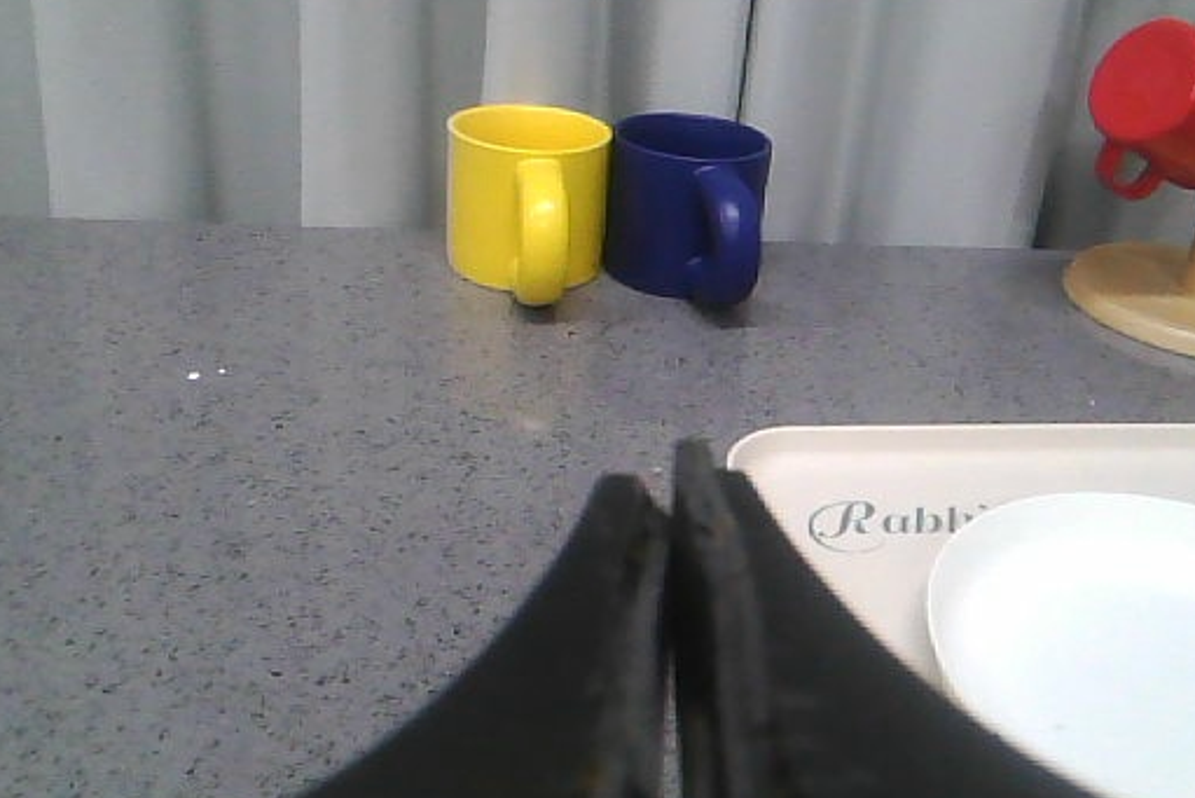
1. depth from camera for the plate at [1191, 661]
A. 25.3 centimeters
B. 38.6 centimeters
B. 38.6 centimeters
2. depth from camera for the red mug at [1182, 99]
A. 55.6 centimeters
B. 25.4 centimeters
A. 55.6 centimeters
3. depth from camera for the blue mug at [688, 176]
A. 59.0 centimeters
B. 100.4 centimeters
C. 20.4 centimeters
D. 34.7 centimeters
A. 59.0 centimeters
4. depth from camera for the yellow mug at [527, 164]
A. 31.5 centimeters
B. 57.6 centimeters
B. 57.6 centimeters
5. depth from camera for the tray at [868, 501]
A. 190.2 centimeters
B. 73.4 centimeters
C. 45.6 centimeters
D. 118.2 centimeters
C. 45.6 centimeters
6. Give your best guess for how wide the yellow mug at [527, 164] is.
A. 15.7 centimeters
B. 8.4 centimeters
B. 8.4 centimeters
